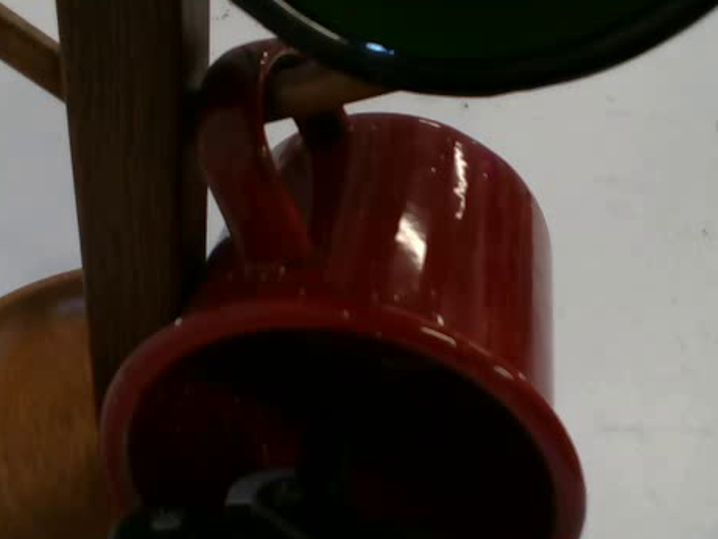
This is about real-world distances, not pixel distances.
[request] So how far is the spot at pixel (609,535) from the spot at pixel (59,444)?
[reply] The distance is about 16.9 cm.
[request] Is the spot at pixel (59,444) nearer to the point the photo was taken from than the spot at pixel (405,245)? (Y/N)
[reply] N
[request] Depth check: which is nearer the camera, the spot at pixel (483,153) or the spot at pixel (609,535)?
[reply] It looks like the spot at pixel (483,153) is nearer.
